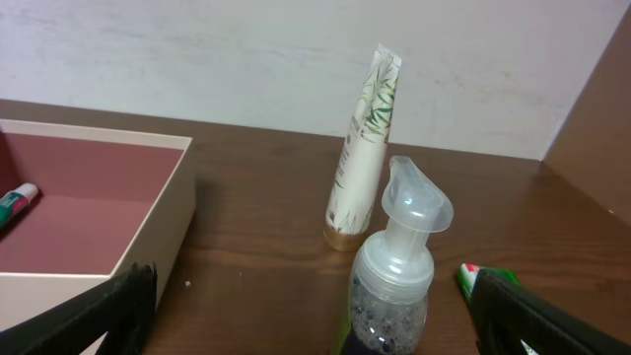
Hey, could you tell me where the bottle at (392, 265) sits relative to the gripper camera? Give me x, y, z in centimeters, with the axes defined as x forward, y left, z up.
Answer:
(16.6, -4.2, -4.7)
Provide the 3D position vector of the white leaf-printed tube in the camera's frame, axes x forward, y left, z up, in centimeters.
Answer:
(30.3, -4.3, 0.2)
